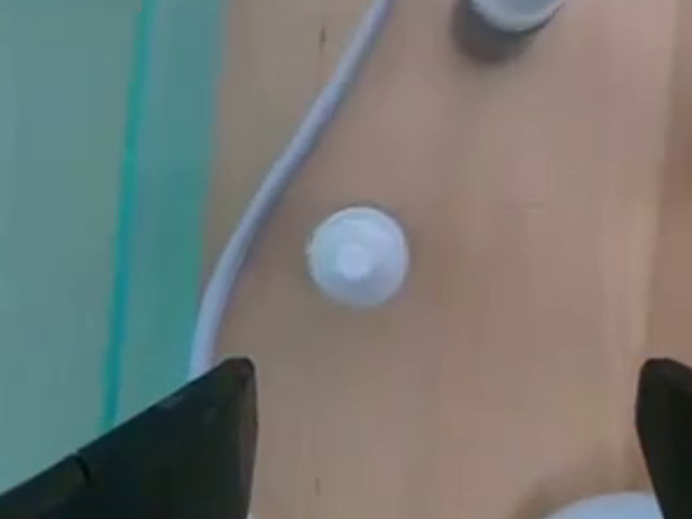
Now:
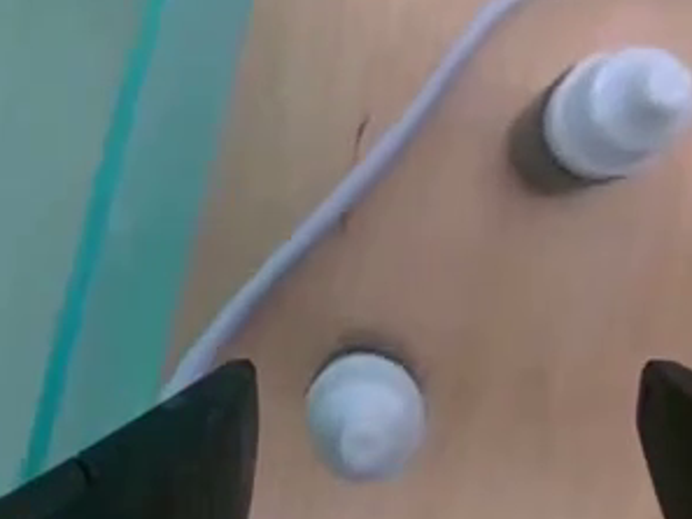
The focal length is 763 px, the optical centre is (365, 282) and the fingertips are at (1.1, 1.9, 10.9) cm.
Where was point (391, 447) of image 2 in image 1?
[385, 275]
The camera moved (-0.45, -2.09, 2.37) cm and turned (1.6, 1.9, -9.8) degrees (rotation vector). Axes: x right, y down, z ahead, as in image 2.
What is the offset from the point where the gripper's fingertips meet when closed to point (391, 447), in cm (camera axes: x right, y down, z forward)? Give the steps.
In image 1: (385, 275)
Lens distortion: small
Corrected for the turn = (385, 275) rotated by (-1.6, -1.9, 9.8) degrees = (359, 298)
Parallax in y = 298 - 447 = -149 px
Pixels from centre = 298 - 282 = 16 px
Depth = (focal length * move down - pixels from centre * move ahead) / parallax = (763 * (-2.09) - 16 * 2.37) / (-149) = (-1594.67 - 37.92) / (-149) = -1632.59 / (-149) = 11.0 cm
Right of the camera = (x - centre x) * depth / focal length = (391 - 365) * 11.0 / 763 = 0.4 cm
Down from the camera = (y - centre y) * depth / focal length = (447 - 282) * 11.0 / 763 = 2.4 cm
Offset = (right, down, depth) - fingertips = (0.4, 2.4, 11.0) - (1.1, 1.9, 10.9) = (-0.7, 0.5, 0.1) cm
Between the fingers? yes
